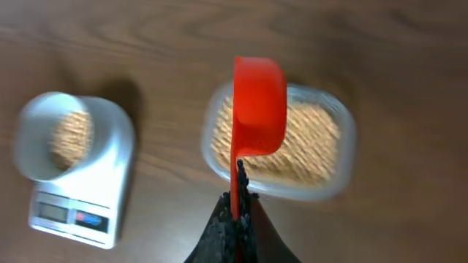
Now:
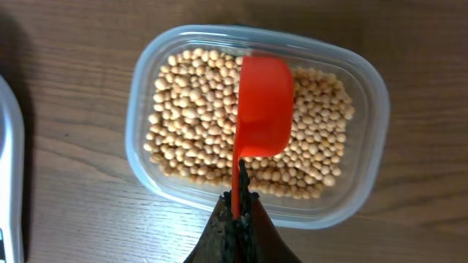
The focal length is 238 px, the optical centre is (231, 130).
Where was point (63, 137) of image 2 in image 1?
[156, 153]
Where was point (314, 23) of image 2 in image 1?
[312, 81]
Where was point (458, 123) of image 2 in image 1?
[418, 140]
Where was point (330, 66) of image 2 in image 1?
[315, 102]
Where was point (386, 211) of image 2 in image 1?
[376, 205]
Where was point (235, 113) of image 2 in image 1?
hidden
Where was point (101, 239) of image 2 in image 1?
[172, 224]
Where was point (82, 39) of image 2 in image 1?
[174, 95]
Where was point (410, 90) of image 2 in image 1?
[380, 119]
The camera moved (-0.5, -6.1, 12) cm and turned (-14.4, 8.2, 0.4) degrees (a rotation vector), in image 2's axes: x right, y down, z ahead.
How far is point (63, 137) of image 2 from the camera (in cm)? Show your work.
Same point in image 1: (156, 153)
Lens distortion: small
With the camera's turn undone = (156, 153) rotated by (14.4, -8.2, -0.4) degrees = (116, 93)
Shift in x = 116 - 63 = 53 px
Pixels from centre = 116 - 231 = -115 px
Depth = (focal length * move right - pixels from centre * move ahead) / shift = (238 * (-0.5) - (-115) * 12) / 53 = (-119 - (-1380)) / 53 = 1261 / 53 = 23.8 cm
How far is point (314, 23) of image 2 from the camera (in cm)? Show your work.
Same point in image 1: (312, 81)
Lens distortion: small
With the camera's turn undone = (312, 81) rotated by (14.4, -8.2, -0.4) degrees = (280, 17)
Shift in x = 280 - 314 = -34 px
Pixels from centre = 280 - 231 = 49 px
Depth = (focal length * move right - pixels from centre * move ahead) / shift = (238 * (-0.5) - 49 * 12) / (-34) = (-119 - 588) / (-34) = -707 / (-34) = 20.8 cm
